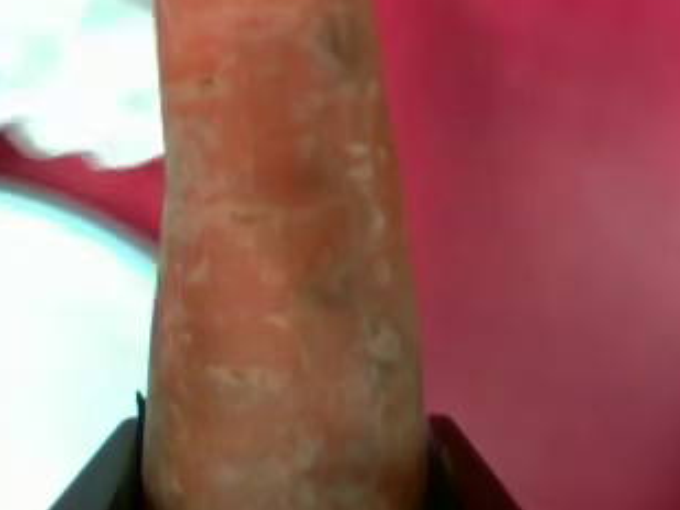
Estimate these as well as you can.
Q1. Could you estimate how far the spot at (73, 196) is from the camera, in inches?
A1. Approximately 7.0 inches

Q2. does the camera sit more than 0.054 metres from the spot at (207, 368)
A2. Yes

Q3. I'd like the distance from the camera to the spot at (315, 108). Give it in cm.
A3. Approximately 8.4 centimetres

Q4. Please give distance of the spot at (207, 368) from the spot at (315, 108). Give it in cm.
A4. Approximately 3.2 centimetres

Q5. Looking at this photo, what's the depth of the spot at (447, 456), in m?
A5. Approximately 0.082 metres

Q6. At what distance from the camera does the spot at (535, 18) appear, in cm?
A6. Approximately 19.5 centimetres

